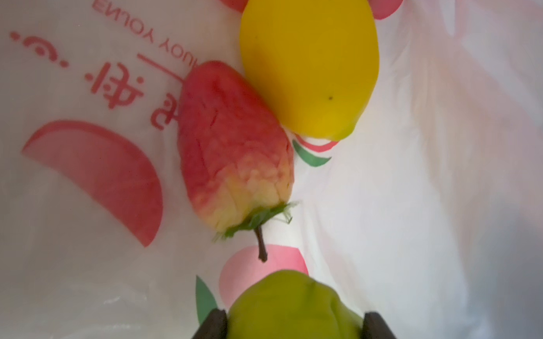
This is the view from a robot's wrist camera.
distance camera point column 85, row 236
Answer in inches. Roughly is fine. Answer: 5
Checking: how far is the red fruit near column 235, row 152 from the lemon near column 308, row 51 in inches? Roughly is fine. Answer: 2
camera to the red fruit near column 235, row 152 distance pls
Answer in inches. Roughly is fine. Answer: 4
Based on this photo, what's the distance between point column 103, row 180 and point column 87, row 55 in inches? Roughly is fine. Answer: 2
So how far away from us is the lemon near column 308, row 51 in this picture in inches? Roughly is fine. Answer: 5
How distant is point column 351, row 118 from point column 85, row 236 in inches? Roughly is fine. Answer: 5
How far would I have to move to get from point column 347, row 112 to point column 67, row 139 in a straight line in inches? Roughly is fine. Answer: 5
